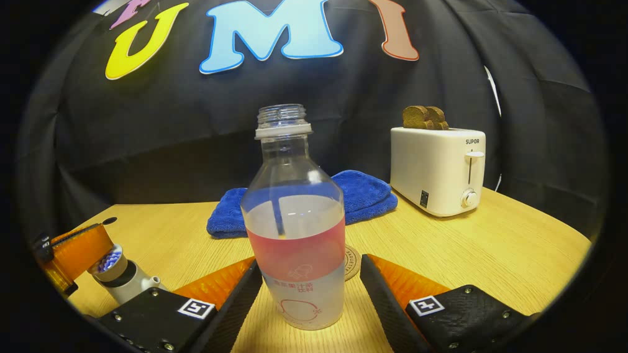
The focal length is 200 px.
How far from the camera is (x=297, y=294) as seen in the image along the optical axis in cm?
10.0

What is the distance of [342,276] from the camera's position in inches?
4.59

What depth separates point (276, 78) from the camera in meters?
0.398

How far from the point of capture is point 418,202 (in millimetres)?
335

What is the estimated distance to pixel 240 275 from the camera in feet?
0.362

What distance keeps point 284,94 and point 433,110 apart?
0.323 meters

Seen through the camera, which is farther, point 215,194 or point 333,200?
point 215,194

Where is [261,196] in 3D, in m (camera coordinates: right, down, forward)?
(-0.025, 0.011, 0.093)

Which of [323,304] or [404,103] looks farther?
[404,103]

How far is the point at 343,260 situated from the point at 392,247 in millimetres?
170

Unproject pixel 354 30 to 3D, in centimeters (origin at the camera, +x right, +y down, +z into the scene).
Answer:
(11.3, -44.6, 38.8)

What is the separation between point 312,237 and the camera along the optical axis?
91 millimetres

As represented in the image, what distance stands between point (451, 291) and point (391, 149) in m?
0.413

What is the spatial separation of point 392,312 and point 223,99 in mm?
493

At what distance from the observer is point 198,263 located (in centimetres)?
22.2

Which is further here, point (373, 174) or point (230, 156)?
point (373, 174)

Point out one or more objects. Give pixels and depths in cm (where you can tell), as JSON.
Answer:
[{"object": "bench", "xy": [500, 243]}, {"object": "coaster", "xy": [352, 263], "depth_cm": 22.2}, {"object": "teapot", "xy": [122, 277]}, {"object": "uncapped water bottle", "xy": [294, 224]}]

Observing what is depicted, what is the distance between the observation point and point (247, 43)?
14.20 inches
